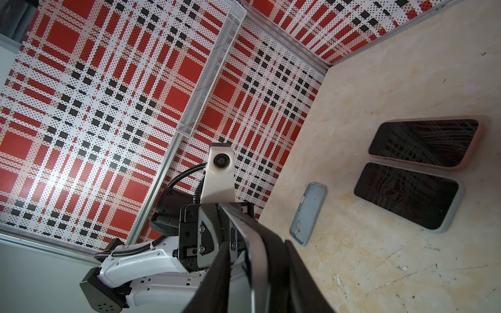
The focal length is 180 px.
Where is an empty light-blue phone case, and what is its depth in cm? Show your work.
Position in the image: (308, 214)
Edge pixels: (296, 240), (318, 183)
Size in the image = sqrt((318 - 296)**2 + (240 - 183)**2) = 61 px
Physical size ~ 15.3 cm
Depth = focal length * physical size / size in the image = 180 * 15.3 / 61 = 45.1 cm
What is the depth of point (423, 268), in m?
0.23
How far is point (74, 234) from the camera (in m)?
0.63
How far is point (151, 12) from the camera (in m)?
0.61
